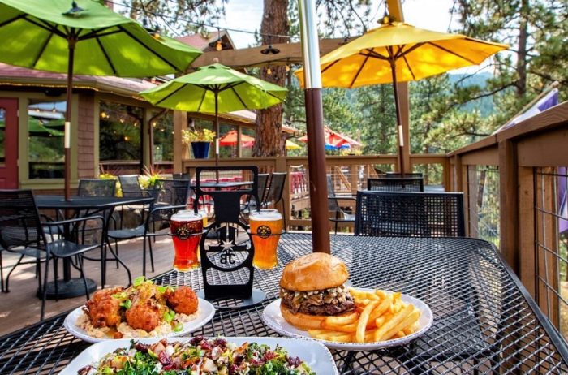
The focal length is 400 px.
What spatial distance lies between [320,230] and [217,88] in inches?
188

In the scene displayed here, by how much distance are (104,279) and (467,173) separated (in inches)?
133

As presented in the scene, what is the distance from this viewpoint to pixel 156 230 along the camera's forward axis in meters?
6.41

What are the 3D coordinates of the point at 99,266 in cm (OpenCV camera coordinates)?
(-199, 85, 432)

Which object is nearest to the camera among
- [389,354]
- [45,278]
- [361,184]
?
[389,354]

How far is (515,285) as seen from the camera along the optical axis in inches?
40.3

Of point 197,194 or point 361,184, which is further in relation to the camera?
point 361,184

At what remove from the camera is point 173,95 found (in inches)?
218

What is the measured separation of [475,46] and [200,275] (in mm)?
3745

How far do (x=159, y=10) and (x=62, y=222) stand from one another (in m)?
8.51

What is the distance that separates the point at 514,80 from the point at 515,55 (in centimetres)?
96

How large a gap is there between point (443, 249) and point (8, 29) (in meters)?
3.78

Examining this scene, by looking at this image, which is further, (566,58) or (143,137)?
(143,137)

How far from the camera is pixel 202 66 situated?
6.73m

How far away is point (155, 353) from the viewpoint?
593 mm

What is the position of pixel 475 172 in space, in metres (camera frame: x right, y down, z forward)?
(1.70, -0.13, 3.56)

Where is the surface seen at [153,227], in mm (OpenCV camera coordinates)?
(-1850, 570, 5676)

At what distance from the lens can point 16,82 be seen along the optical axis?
7.52m

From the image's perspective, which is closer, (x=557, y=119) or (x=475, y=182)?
(x=557, y=119)

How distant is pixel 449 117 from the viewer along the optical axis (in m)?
11.2

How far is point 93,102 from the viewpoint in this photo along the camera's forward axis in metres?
8.59

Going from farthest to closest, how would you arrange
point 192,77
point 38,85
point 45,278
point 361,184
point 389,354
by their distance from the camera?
point 38,85 > point 361,184 > point 192,77 > point 45,278 > point 389,354

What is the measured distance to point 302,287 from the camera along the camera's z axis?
2.71 feet
